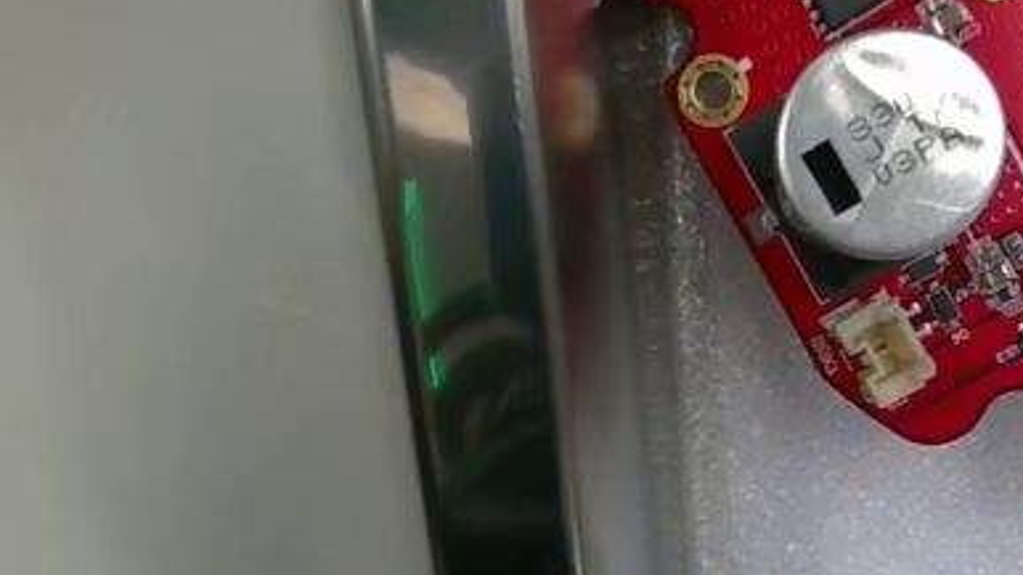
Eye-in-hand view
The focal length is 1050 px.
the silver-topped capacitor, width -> 0.016 metres
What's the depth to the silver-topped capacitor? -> 0.074 metres
